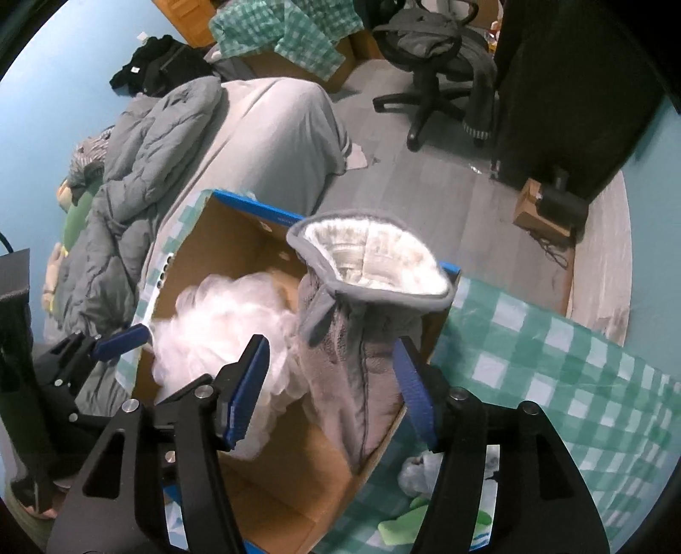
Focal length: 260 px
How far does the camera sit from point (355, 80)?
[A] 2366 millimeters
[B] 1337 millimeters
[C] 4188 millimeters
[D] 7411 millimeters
B

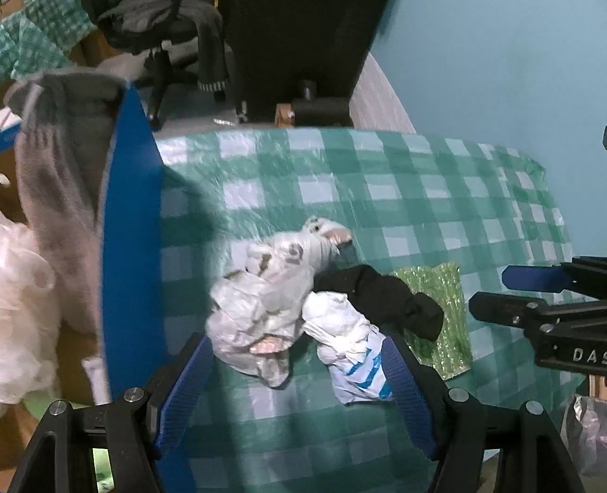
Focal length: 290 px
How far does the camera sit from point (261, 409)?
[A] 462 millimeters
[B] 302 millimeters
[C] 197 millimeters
C

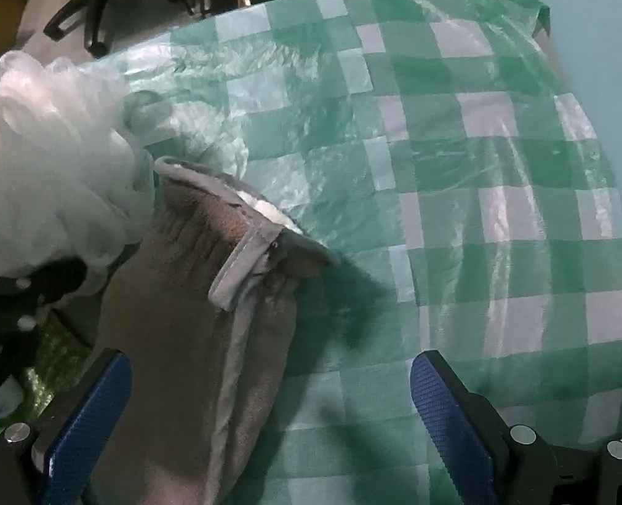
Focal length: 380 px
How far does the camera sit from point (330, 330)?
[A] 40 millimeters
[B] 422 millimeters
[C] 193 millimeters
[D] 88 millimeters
C

